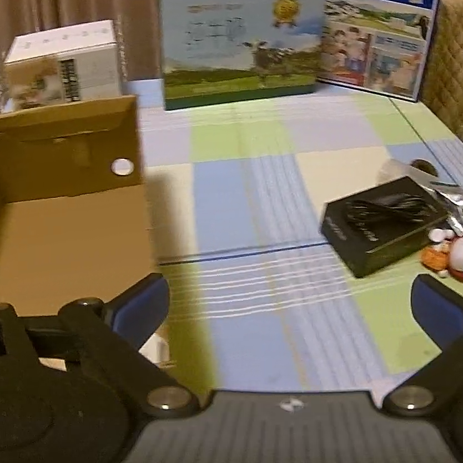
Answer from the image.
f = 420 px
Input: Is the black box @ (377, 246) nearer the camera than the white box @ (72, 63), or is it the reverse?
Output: the black box
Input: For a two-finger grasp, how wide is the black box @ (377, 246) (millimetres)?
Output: roughly 87mm
